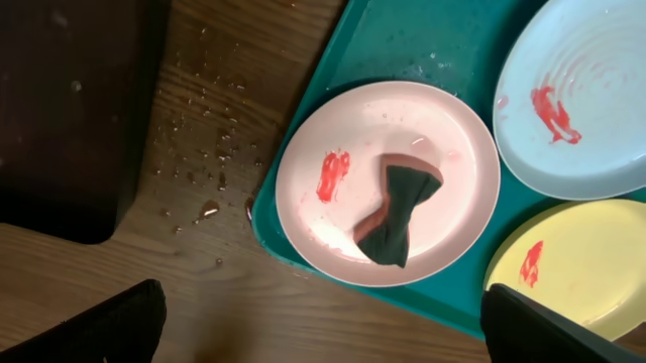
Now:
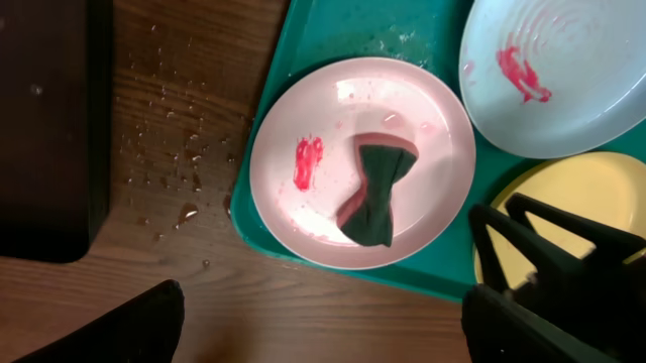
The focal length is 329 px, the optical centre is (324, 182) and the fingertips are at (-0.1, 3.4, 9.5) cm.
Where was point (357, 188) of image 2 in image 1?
[378, 206]
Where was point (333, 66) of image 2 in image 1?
[372, 85]
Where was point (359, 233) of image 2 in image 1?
[375, 250]
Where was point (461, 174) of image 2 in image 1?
[482, 205]
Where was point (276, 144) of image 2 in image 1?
[304, 154]
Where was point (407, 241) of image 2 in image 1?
[420, 264]
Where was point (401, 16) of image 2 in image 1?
[442, 45]
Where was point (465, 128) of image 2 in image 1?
[492, 160]
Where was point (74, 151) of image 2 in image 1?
[111, 138]
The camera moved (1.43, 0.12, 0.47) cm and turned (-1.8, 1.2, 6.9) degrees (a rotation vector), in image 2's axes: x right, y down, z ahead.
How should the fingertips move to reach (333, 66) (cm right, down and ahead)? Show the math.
Same point in image 1: (372, 85)
Lens distortion: small
Corrected for the turn = (372, 85) rotated by (1.8, -1.2, -6.9) degrees = (353, 69)
Shift in x = 353 − 333 = 20 px
Pixels from centre = 353 − 324 = 29 px
Depth = (focal length × move right − pixels from centre × move ahead) / shift = (329 × 1.43 − 29 × 0.47) / 20 = (470.47 − 13.63) / 20 = 456.84 / 20 = 22.8 cm
Right of the camera = (x − centre x) × depth / focal length = (333 − 324) × 22.8 / 329 = 0.6 cm
Down from the camera = (y − centre y) × depth / focal length = (66 − 182) × 22.8 / 329 = -8.0 cm
From the fingertips = (right, down, depth) − fingertips = (0.6, -8.0, 22.8) − (-0.1, 3.4, 9.5) = (0.7, -11.4, 13.3) cm
Between the fingers? no
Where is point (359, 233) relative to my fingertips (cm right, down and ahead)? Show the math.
Same point in image 1: (375, 250)
Lens distortion: small
Corrected for the turn = (375, 250) rotated by (1.8, -1.2, -6.9) degrees = (375, 233)
Shift in x = 375 − 359 = 16 px
Pixels from centre = 375 − 324 = 51 px
Depth = (focal length × move right − pixels from centre × move ahead) / shift = (329 × 1.43 − 51 × 0.47) / 16 = (470.47 − 23.97) / 16 = 446.5 / 16 = 27.9 cm
Right of the camera = (x − centre x) × depth / focal length = (359 − 324) × 27.9 / 329 = 3.0 cm
Down from the camera = (y − centre y) × depth / focal length = (233 − 182) × 27.9 / 329 = 4.3 cm
From the fingertips = (right, down, depth) − fingertips = (3.0, 4.3, 27.9) − (-0.1, 3.4, 9.5) = (3.1, 0.9, 18.4) cm
Between the fingers? no
